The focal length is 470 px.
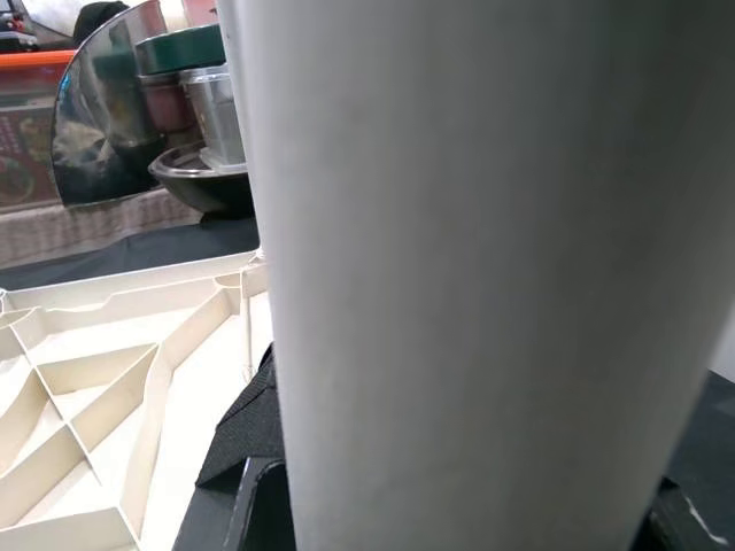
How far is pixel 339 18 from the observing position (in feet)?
0.118

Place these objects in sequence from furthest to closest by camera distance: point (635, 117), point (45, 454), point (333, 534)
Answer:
point (45, 454) > point (333, 534) > point (635, 117)

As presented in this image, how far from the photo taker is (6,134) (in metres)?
0.797

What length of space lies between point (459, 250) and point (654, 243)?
17 mm

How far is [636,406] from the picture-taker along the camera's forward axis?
0.165 feet

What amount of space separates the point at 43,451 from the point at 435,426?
34.3 centimetres

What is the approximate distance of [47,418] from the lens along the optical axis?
0.344 metres

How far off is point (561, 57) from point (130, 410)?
38.2 cm

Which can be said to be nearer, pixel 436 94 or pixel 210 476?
pixel 436 94

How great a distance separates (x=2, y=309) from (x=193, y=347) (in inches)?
8.43

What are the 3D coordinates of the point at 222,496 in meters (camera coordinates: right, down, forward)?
(-0.021, 0.032, 0.065)

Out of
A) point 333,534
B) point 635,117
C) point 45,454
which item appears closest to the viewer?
point 635,117

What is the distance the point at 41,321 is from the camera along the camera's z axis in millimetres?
454

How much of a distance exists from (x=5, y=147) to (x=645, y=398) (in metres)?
1.025

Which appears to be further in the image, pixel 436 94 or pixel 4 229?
pixel 4 229

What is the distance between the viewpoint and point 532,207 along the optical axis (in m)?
0.040

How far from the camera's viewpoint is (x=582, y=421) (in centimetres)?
5.0

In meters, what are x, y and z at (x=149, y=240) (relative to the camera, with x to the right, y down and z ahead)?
(-0.310, -0.040, 0.657)

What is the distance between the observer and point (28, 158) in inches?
32.24

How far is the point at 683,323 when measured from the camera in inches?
1.82

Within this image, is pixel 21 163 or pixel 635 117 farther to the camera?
pixel 21 163

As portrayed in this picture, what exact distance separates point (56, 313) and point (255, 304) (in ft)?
0.651

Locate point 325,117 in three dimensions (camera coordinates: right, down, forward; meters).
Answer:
(-0.004, -0.013, 0.040)
